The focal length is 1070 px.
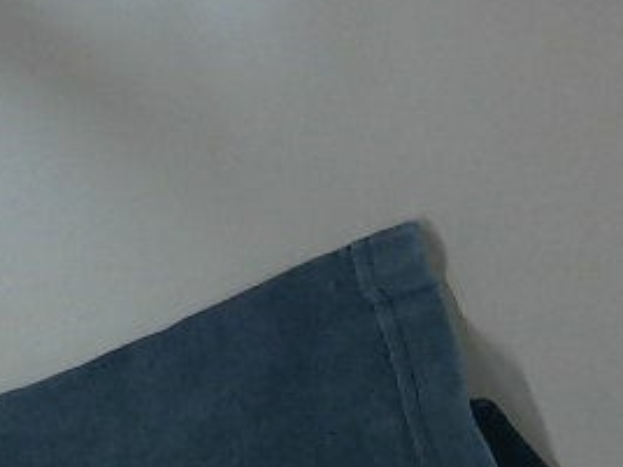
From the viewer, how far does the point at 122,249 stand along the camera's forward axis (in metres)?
0.39

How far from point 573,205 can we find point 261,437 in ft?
0.41

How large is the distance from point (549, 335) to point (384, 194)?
0.07 m

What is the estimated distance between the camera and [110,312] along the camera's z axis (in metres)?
0.38

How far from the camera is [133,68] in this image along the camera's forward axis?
41.1cm

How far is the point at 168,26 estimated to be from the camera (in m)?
0.41

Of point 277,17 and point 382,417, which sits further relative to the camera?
point 277,17

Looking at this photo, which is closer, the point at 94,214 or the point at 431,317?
the point at 431,317

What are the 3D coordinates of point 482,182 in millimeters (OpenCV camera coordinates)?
(56, -17, 360)

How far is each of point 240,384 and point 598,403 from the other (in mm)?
114

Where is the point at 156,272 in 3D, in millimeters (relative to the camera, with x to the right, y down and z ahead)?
(-56, 14, 383)

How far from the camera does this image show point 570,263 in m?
0.34

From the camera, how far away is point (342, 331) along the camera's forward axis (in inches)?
13.89

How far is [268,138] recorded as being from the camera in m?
0.39

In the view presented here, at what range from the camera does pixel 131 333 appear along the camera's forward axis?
37.8 cm

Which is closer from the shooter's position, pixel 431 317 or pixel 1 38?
pixel 431 317

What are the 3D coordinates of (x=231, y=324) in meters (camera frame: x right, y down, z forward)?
(-0.028, 0.031, 0.366)

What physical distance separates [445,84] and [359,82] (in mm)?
30

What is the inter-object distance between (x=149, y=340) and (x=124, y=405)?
0.02 metres

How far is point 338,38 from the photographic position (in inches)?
15.35

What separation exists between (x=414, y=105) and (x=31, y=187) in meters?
0.15
